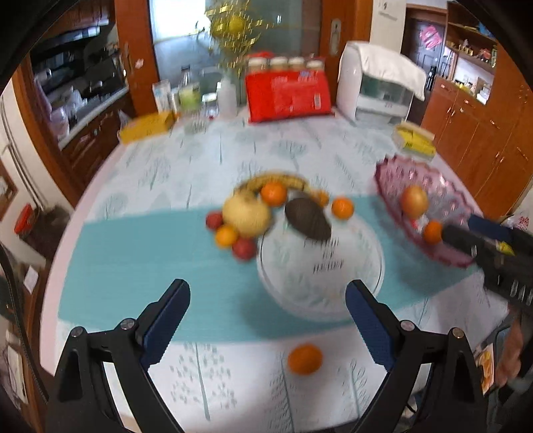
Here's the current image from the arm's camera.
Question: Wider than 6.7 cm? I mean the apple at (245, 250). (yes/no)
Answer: no

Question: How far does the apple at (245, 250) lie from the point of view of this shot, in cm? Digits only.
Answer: 27.1

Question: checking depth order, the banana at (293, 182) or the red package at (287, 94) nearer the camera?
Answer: banana

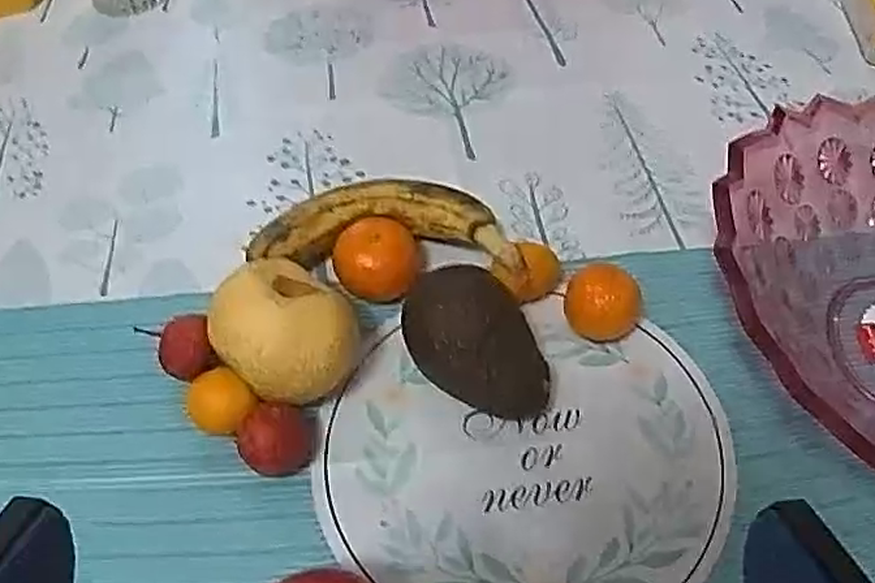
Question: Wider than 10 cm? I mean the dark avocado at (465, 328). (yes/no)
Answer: no

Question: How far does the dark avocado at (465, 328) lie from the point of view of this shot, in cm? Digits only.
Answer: 35.5

